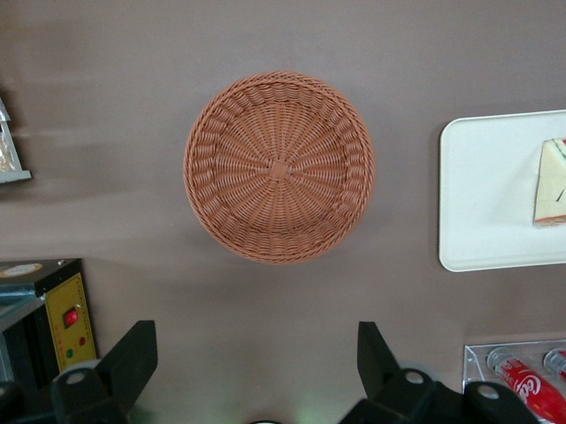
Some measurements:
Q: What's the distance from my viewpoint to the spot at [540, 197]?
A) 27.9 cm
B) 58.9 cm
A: B
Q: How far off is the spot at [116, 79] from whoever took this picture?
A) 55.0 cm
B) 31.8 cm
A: A
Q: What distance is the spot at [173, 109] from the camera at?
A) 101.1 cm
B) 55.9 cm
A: B
